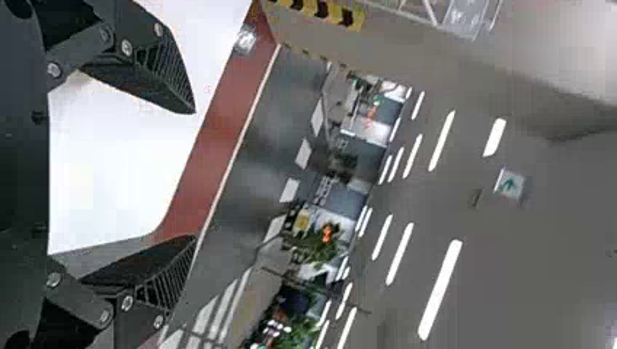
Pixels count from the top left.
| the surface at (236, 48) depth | 2132 millimeters. |
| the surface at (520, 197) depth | 2912 millimeters. |
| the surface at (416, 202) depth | 6613 millimeters. |
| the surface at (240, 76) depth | 2692 millimeters. |
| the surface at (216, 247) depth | 3705 millimeters. |
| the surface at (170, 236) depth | 2505 millimeters. |
